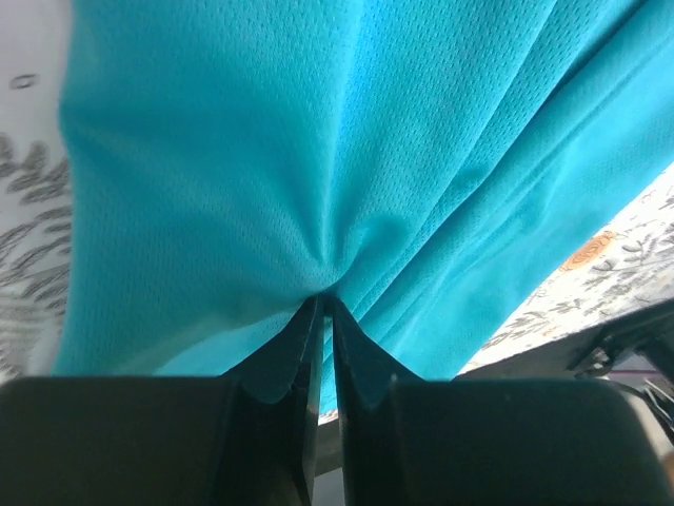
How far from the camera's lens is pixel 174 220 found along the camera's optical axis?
0.109 metres

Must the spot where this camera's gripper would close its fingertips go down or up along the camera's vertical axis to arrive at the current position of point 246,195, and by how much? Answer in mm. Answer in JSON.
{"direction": "up", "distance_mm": 35}

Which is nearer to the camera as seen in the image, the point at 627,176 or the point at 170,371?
the point at 170,371

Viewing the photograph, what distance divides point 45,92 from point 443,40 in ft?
0.299

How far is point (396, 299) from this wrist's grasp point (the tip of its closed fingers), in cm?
3.2

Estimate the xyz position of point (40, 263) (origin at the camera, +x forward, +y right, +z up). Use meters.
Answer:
(0.108, -0.077, -0.002)

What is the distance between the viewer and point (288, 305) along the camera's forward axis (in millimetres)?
145

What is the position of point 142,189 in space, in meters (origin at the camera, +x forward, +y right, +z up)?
(0.100, -0.045, 0.016)

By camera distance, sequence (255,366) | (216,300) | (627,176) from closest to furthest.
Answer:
(255,366), (216,300), (627,176)

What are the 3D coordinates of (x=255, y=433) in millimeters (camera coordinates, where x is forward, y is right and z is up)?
(47, -8, -20)

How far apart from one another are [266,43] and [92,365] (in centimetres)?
11.0

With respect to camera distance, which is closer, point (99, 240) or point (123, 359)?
point (99, 240)

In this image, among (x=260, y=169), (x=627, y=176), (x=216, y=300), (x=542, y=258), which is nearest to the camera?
(x=260, y=169)

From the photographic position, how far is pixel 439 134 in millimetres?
120

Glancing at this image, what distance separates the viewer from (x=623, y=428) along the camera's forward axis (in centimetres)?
3.1

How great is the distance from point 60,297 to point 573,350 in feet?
1.278

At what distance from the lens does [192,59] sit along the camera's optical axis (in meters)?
0.085

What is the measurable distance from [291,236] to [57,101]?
0.065m

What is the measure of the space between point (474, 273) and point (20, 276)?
170 millimetres

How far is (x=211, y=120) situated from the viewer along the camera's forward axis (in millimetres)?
96

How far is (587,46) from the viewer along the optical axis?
124 millimetres

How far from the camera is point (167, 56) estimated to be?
3.25 inches

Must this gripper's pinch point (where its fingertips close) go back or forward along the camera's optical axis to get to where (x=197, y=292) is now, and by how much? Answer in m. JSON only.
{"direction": "back", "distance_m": 0.022}

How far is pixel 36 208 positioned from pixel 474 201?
0.131 m

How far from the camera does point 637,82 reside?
138mm

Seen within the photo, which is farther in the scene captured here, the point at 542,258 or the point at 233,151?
the point at 542,258

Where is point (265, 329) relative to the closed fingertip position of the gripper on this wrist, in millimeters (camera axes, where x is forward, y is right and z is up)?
(3, -22, -9)
